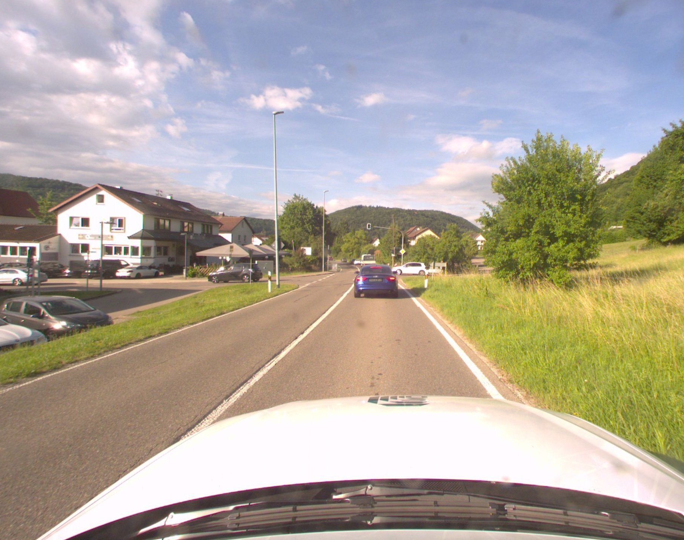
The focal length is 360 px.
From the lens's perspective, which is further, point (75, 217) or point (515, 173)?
point (75, 217)

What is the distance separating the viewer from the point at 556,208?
12990mm

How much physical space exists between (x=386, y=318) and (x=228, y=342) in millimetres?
3890

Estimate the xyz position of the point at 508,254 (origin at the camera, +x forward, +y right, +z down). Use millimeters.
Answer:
(15944, 7786, -716)

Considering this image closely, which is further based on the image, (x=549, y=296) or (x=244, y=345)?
(x=549, y=296)

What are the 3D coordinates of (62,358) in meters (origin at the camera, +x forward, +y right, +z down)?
(6.61, -4.41, 1.39)

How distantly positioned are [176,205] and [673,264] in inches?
2259

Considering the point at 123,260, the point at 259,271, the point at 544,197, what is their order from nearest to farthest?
the point at 544,197
the point at 259,271
the point at 123,260

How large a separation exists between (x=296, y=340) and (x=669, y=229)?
45.5 m

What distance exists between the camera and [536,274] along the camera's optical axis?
43.0 ft

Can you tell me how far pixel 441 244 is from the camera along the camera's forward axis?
44.9 meters

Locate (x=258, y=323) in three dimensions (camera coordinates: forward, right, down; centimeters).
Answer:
(946, -199, 130)

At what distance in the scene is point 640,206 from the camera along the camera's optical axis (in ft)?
128

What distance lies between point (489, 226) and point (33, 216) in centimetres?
7529

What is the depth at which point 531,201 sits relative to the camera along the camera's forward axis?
13.0m

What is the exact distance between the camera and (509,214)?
1370 centimetres

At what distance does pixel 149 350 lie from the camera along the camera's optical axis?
7010mm

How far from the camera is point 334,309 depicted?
1148 cm

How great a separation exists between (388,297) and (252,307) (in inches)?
210

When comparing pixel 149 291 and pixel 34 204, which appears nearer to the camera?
pixel 149 291

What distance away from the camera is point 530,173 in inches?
528

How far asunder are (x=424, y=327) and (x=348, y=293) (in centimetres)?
892

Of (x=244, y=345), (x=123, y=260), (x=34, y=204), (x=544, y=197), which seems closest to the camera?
(x=244, y=345)
